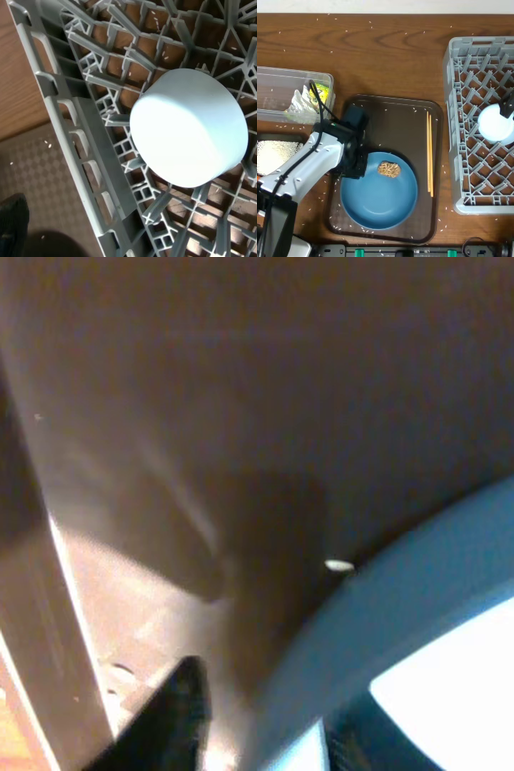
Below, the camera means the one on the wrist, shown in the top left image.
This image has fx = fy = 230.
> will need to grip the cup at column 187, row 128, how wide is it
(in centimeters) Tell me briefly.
The cup at column 187, row 128 has a width of 10.5 centimeters.
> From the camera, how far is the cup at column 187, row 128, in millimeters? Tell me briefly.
The cup at column 187, row 128 sits 187 millimeters from the camera.
